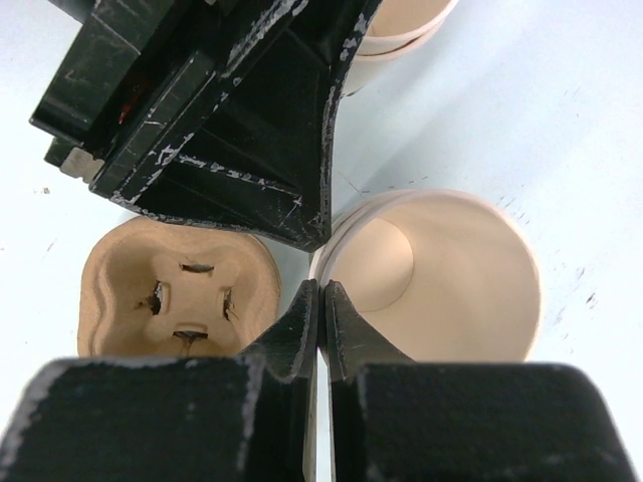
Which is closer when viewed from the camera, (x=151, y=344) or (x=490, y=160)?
(x=151, y=344)

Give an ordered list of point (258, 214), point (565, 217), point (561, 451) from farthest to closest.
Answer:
point (565, 217)
point (258, 214)
point (561, 451)

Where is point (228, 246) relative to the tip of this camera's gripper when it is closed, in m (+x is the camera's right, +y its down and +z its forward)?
(-0.053, -0.015, 0.068)

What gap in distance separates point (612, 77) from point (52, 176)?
41.3cm

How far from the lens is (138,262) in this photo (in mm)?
230

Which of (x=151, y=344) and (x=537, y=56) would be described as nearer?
(x=151, y=344)

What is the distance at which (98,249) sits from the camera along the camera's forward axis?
0.21 m

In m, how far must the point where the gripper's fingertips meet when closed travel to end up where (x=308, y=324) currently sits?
0.05

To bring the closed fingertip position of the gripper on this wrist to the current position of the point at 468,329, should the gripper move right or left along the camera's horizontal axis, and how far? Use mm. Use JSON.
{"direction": "right", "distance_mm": 66}

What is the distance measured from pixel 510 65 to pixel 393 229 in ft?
0.57

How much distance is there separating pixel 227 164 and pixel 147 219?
0.391 ft

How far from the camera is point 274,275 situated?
0.724ft

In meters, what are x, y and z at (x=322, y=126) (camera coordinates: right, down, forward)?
(-0.001, -0.034, 0.112)

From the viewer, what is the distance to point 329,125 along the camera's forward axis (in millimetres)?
110

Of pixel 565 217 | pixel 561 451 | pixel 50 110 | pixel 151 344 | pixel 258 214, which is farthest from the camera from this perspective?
pixel 565 217

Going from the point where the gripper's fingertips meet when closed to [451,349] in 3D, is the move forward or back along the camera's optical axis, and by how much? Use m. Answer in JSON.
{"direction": "forward", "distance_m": 0.029}

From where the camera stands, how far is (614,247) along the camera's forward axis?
0.31 m

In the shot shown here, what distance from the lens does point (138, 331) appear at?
24.0cm

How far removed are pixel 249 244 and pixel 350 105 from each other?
0.421 ft

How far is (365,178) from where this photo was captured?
0.920ft

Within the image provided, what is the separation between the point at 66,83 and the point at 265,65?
0.04 metres

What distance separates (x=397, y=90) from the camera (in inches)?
11.02

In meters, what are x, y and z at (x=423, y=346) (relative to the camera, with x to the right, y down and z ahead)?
(0.047, 0.050, 0.190)

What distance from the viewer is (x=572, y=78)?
0.30 metres

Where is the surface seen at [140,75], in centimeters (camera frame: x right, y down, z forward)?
(-4.2, -3.8, 8.8)

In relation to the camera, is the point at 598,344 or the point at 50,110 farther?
the point at 598,344
